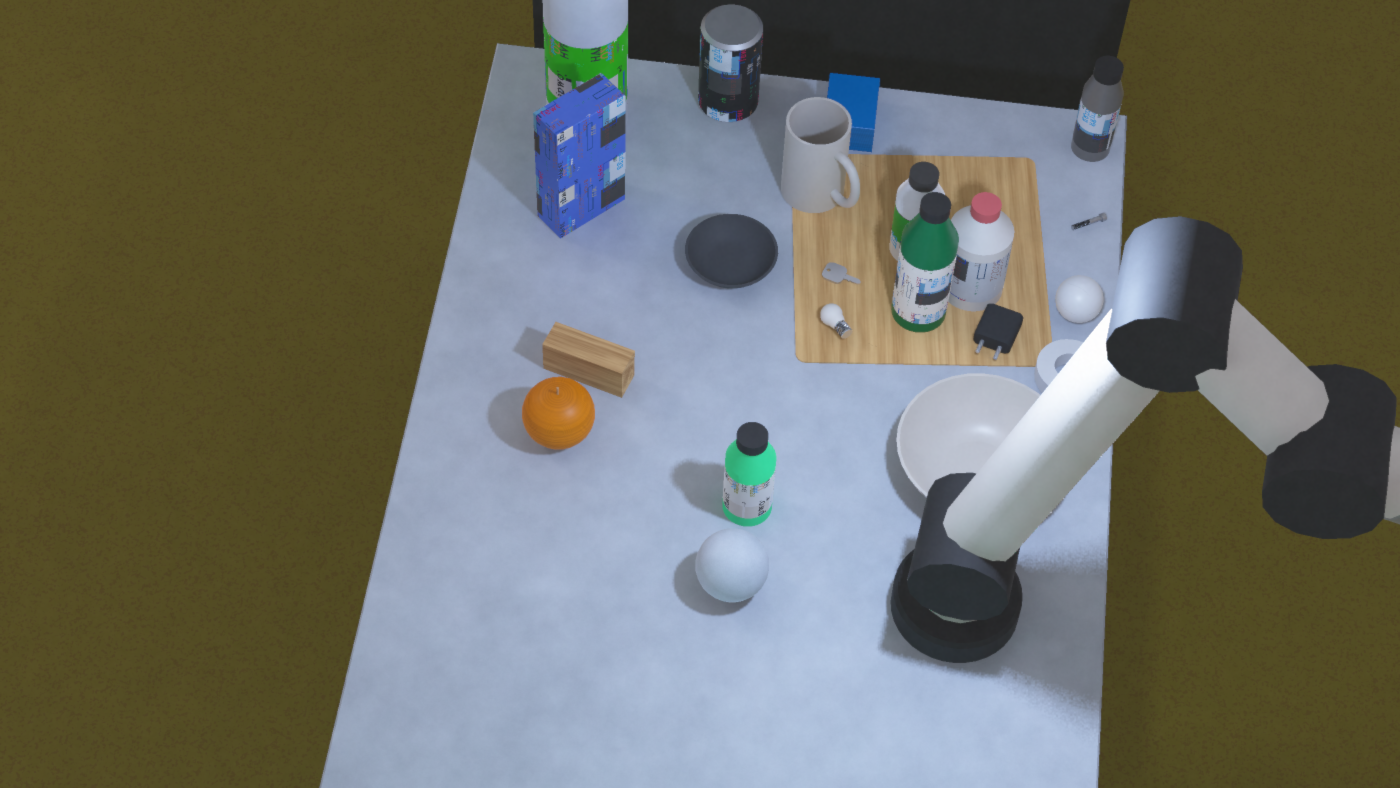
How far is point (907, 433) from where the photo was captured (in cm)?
246.4

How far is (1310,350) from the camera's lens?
3.391m

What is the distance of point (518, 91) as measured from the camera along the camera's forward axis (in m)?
2.755

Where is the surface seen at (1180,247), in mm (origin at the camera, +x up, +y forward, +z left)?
(112, 1929, -368)

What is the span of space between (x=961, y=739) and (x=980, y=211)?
53.2 cm

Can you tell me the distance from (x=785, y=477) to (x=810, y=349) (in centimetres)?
15.7

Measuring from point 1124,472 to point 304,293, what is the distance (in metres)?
1.119

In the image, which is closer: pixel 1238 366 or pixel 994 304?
pixel 1238 366

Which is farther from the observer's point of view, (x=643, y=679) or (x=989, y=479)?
(x=643, y=679)

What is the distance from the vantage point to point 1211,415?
130.92 inches

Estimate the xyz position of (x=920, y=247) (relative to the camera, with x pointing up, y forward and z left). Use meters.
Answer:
(0.144, 2.476, -0.217)

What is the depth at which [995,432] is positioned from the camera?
2504mm

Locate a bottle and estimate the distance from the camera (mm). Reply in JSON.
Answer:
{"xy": [1098, 110], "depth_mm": 2651}

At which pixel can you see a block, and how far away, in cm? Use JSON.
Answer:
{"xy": [857, 106], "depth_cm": 270.5}

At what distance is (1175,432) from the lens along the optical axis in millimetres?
3308

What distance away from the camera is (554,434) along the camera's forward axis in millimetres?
2443

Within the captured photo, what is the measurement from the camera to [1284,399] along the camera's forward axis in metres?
1.919

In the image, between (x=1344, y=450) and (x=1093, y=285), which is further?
(x=1093, y=285)

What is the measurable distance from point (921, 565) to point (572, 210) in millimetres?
597
